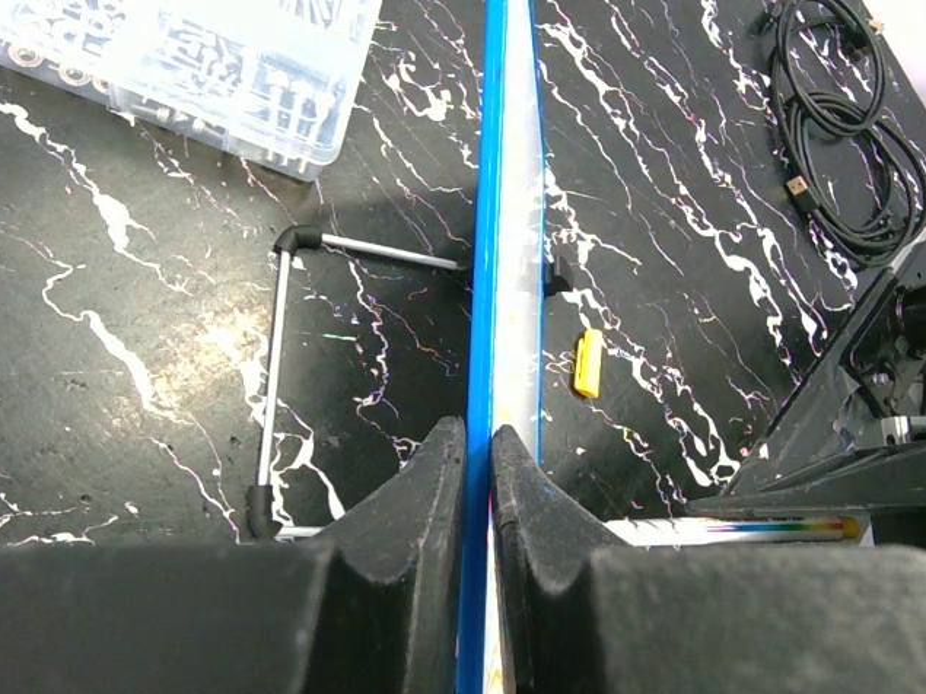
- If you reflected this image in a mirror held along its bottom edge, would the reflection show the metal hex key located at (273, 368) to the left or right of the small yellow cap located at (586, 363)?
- Left.
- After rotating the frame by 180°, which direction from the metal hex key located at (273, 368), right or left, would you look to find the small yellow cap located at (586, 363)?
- Left.
